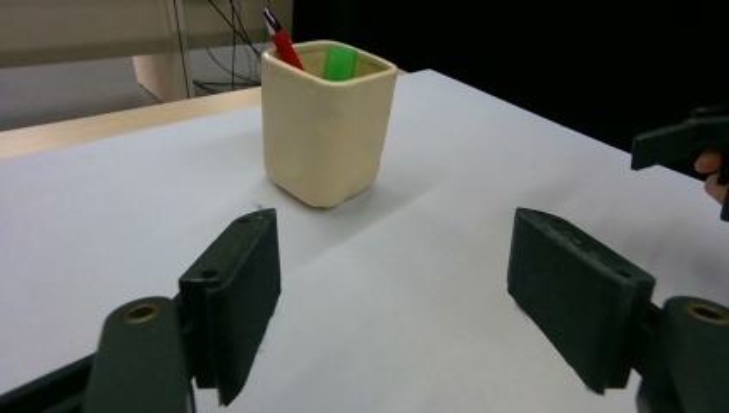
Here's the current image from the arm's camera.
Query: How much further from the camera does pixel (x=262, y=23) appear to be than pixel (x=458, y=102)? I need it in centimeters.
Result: 113.2
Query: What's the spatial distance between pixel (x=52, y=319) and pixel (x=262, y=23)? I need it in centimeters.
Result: 175.5
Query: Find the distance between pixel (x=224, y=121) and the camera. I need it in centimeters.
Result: 41.6
